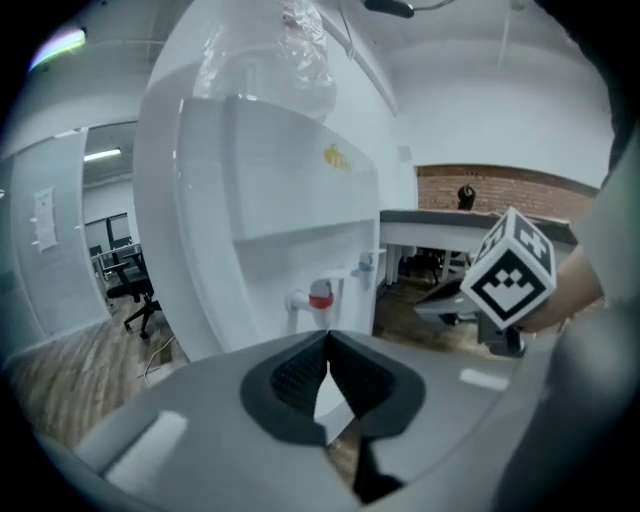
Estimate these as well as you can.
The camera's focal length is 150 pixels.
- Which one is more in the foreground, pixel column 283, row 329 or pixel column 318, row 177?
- Pixel column 318, row 177.
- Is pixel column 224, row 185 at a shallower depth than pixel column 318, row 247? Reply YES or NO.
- YES.
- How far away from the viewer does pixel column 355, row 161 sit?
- ~17.6cm.
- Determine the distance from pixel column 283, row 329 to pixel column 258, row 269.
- ~8.2cm.
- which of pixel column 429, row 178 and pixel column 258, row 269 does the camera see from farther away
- Pixel column 429, row 178.
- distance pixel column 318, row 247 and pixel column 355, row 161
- ~12.3cm.
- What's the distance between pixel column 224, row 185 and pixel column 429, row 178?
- ~252.7cm.
